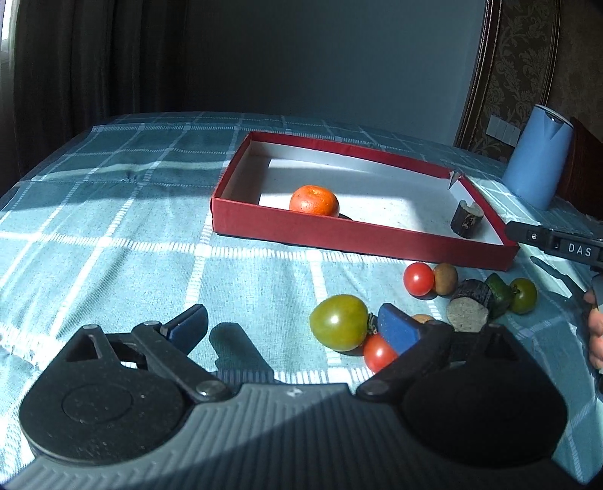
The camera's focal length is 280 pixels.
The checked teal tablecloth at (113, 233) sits 211 millimeters from the camera.
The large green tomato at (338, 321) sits 150 millimeters from the camera.
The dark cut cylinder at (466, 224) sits 279 millimeters from the camera.
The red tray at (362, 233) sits 222 millimeters from the camera.
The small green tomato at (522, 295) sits 189 millimeters from the camera.
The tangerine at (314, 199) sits 235 millimeters from the camera.
